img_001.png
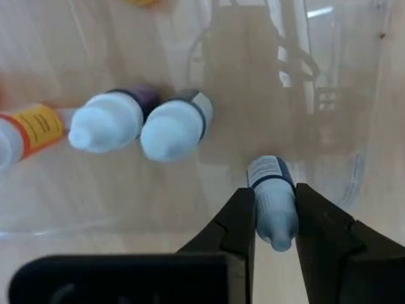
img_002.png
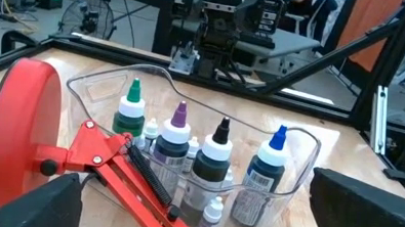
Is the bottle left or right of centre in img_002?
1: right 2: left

1

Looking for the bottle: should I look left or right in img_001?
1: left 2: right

2

